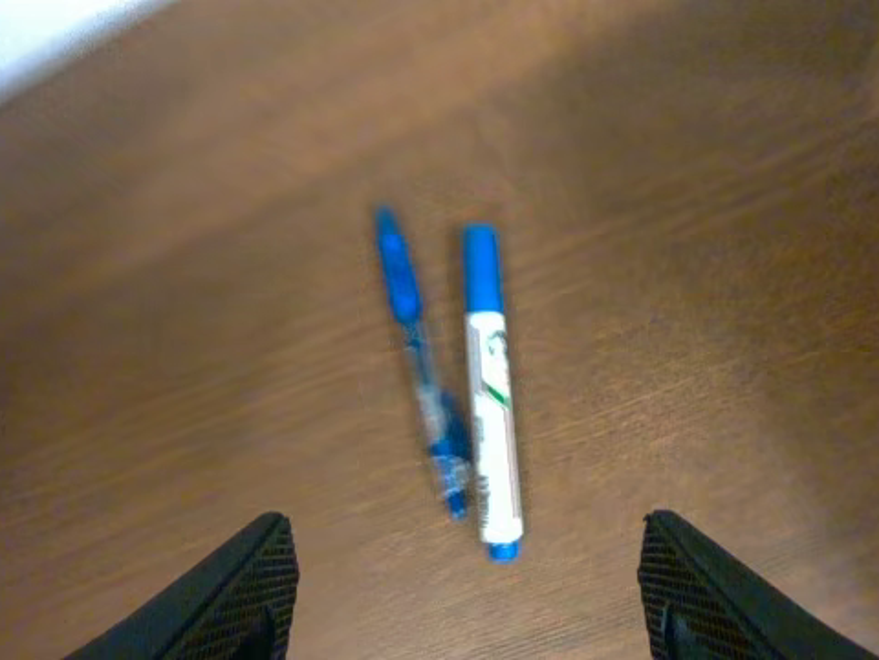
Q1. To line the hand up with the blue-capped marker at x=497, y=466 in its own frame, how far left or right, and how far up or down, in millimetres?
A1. right 9; down 84

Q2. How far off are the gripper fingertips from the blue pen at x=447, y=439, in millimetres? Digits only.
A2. 160

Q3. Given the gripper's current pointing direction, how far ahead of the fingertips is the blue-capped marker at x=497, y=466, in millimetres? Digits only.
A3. 122

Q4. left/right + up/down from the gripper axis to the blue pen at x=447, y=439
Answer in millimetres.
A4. left 11; down 81

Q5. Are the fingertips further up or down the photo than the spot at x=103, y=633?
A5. up

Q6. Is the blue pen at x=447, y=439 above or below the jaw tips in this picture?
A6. above

